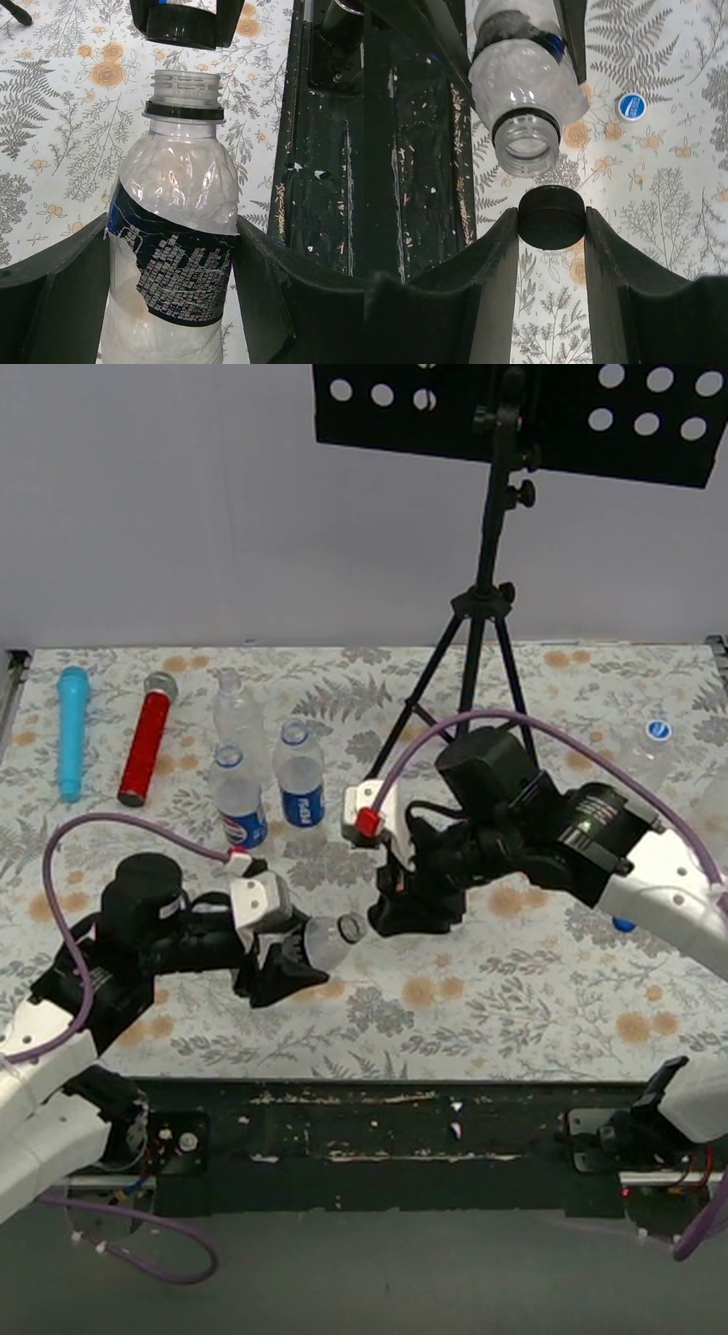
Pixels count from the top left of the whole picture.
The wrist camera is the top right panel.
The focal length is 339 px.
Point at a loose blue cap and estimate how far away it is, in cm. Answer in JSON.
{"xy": [631, 106], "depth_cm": 34.4}
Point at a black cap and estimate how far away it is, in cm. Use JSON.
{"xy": [552, 216], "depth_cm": 13.6}
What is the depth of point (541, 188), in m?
0.140
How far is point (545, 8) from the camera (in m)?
0.197
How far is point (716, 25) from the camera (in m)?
0.352
